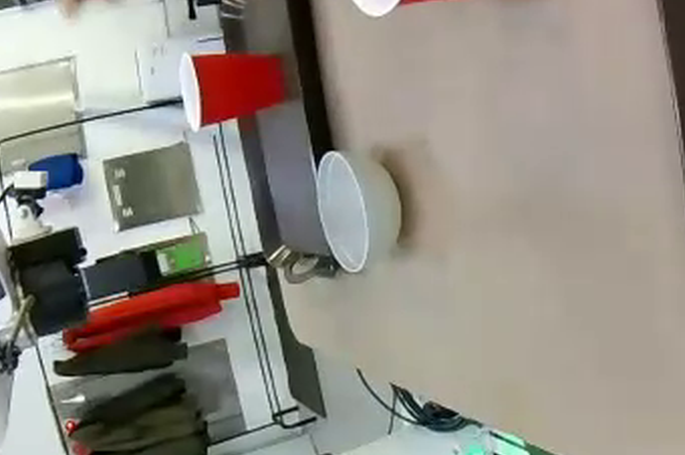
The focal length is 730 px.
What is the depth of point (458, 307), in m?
0.613
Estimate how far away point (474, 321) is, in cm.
59.2
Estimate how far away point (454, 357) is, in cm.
64.4
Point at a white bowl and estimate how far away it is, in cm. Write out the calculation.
Position in the image: (359, 204)
Opposite edges: (358, 154), (358, 270)
Span in pixels = 270 - 154 = 116 px
Real span ≈ 10.9 cm
Distance from the camera = focal length * real span / span in pixels = 730 * 10.9 / 116 = 68.6 cm
